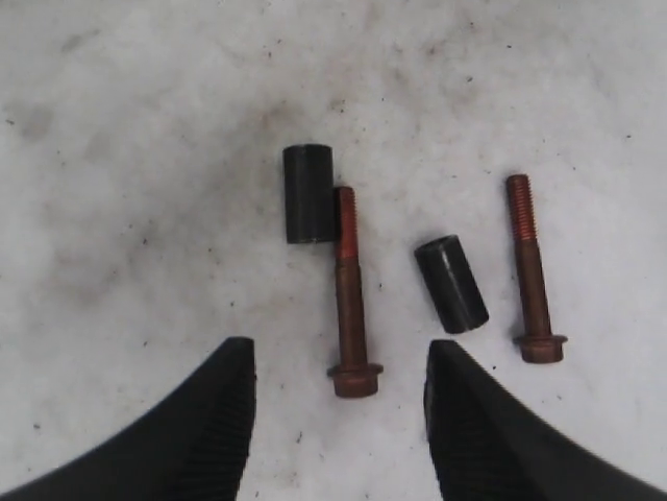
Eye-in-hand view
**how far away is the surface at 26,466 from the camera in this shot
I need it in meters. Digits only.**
0.160

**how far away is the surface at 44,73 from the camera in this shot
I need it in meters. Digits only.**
0.168

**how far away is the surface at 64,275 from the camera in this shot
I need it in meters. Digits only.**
0.167

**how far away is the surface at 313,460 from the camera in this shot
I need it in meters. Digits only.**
0.185

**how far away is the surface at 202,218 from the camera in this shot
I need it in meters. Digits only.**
0.179

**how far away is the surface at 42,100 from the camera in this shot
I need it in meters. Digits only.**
0.168

